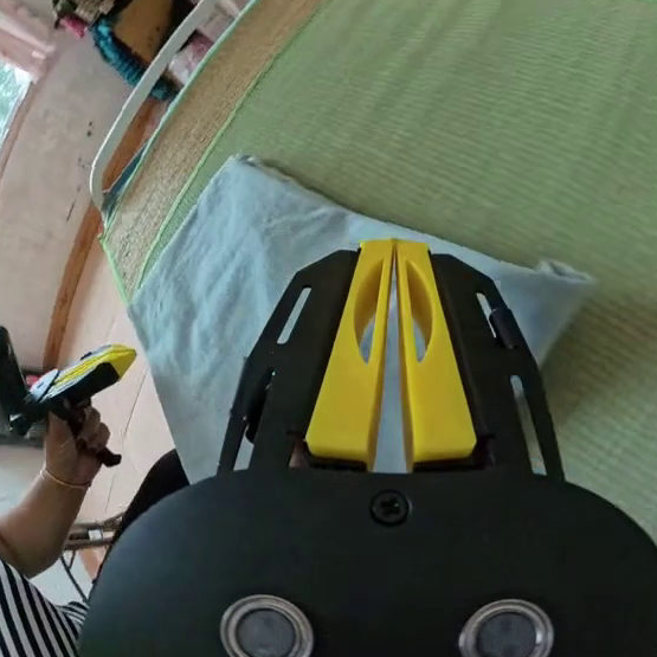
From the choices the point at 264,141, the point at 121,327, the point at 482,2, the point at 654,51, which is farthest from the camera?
the point at 121,327

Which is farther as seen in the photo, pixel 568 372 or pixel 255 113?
pixel 255 113

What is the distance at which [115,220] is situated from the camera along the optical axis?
710 millimetres

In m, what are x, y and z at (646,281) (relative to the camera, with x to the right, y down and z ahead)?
(0.228, -0.021, 0.169)

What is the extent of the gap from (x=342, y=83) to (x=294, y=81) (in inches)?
4.13

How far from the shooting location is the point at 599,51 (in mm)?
169

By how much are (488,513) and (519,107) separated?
32.6cm

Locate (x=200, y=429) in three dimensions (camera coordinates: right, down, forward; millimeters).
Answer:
(-152, 122, 387)

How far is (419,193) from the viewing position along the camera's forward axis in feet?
0.929

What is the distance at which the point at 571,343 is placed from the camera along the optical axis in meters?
0.204

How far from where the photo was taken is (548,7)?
192 mm

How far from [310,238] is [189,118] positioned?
51.1 centimetres

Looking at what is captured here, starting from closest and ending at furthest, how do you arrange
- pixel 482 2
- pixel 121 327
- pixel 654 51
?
pixel 654 51, pixel 482 2, pixel 121 327

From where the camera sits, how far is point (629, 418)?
6.86 inches

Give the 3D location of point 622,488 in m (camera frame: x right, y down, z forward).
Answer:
(0.195, 0.129, 0.168)

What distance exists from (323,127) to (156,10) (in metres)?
2.169

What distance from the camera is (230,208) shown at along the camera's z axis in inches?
14.58

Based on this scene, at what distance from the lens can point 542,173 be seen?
216 mm

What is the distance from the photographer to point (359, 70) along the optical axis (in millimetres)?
340

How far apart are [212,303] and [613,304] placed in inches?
15.63

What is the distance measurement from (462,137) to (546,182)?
0.309 ft

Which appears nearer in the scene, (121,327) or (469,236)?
(469,236)

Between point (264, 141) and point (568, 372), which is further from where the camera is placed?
point (264, 141)
